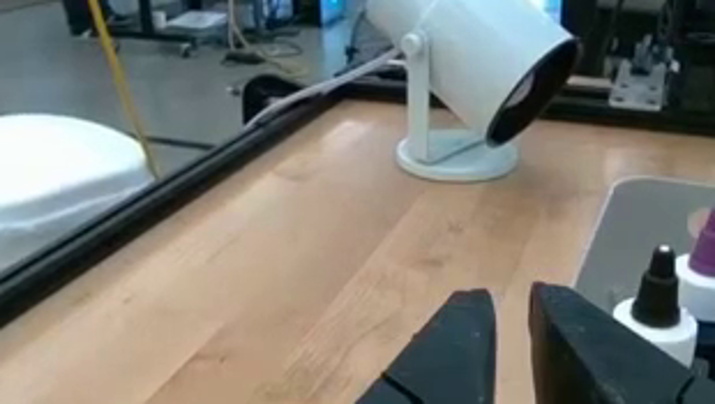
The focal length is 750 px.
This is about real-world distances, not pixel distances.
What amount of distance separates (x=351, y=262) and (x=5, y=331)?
0.649 feet

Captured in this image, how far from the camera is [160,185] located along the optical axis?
57.1 cm

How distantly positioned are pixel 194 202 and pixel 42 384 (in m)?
0.21

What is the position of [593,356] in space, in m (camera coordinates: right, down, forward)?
(0.025, 0.017, 0.078)

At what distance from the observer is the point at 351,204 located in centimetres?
56.4

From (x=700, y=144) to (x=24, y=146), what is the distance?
3.702 ft

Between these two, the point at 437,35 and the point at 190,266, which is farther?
the point at 437,35

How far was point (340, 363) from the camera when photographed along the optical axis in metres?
0.39

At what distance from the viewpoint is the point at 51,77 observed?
364.4cm

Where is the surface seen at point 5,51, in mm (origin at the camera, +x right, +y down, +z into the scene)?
(-1824, -787, 4064)

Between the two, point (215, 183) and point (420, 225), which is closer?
point (420, 225)

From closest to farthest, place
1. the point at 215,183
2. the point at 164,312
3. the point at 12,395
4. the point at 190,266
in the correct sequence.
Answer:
the point at 12,395 → the point at 164,312 → the point at 190,266 → the point at 215,183

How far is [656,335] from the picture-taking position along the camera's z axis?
0.24 metres

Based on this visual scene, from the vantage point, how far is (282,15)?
13.655 ft

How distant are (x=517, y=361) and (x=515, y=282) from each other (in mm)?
79

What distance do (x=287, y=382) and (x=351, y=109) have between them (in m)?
0.43

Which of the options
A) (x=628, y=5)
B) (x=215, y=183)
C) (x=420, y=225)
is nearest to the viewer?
(x=420, y=225)

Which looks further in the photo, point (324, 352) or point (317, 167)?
point (317, 167)

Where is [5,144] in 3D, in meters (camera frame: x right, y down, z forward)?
(-0.609, -0.102, 1.363)

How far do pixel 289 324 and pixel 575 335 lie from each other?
348mm

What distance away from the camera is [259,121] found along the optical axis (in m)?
0.70

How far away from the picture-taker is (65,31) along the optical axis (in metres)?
4.49

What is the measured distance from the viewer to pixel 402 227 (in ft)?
1.74
